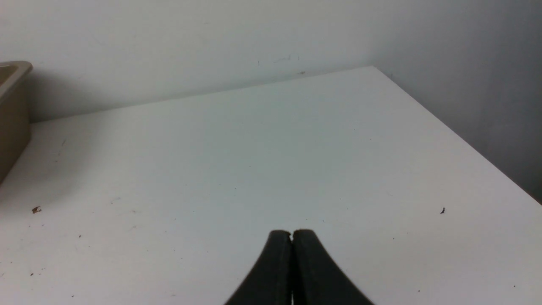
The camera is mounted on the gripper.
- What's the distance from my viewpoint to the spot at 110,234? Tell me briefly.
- 0.344 meters.
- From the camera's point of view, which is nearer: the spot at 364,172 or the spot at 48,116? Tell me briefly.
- The spot at 364,172, by the look of it.
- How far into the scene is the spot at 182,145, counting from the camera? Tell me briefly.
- 0.459 meters.
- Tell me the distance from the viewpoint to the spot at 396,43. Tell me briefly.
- 0.600 meters.
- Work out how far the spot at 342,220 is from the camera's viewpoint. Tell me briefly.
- Maybe 0.336 meters.
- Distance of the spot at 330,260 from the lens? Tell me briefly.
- The spot at 330,260 sits about 0.095 meters away.
